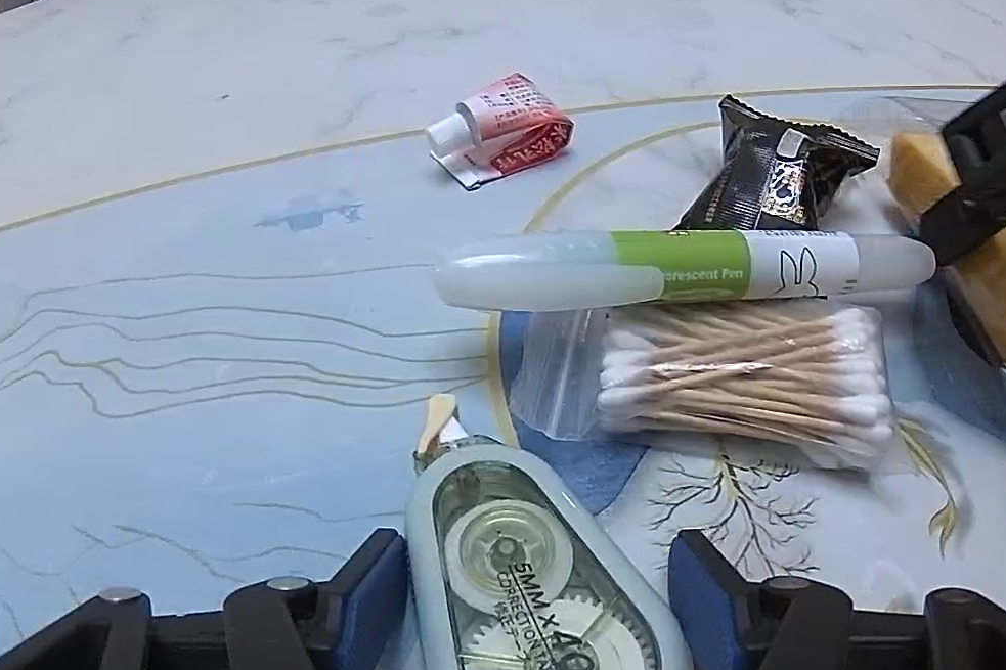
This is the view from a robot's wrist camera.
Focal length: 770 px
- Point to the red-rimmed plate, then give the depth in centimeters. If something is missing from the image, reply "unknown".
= unknown
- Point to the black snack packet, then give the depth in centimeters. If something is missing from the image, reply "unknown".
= x=772, y=174, 21 centimeters
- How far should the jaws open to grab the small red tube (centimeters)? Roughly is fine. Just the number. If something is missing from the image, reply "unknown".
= 4
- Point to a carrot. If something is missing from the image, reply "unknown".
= unknown
